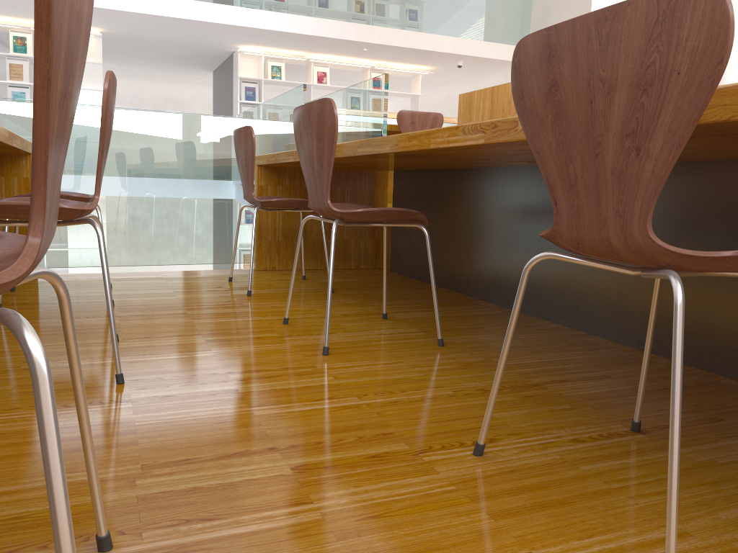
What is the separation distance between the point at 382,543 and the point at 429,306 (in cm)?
174

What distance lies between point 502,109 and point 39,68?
2755 millimetres

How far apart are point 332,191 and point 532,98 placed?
2602 mm

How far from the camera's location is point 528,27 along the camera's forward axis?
9320 millimetres

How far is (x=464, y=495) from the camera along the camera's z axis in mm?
964

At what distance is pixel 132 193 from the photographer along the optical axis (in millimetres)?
3130

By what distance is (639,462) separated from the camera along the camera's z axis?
111cm

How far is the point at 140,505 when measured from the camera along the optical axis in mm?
904

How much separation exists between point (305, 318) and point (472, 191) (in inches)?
39.6

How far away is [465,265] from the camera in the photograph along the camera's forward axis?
283cm

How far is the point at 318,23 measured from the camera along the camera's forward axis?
8011mm

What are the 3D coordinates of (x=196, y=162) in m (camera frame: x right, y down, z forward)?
(-0.88, -0.58, 3.25)

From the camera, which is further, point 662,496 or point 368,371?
point 368,371

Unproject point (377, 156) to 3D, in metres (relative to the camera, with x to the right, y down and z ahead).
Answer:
(0.03, -0.38, 2.05)

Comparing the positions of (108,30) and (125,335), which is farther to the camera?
(108,30)

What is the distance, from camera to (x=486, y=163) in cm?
224

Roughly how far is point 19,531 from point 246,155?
6.60 ft

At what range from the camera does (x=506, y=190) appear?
99.7 inches

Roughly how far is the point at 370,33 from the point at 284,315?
22.6 ft

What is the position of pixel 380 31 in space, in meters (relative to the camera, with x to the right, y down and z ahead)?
(0.15, -3.20, 8.34)

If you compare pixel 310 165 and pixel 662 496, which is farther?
pixel 310 165

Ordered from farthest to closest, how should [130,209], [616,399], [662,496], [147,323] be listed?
1. [130,209]
2. [147,323]
3. [616,399]
4. [662,496]

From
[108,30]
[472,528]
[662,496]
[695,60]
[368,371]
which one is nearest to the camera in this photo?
[695,60]
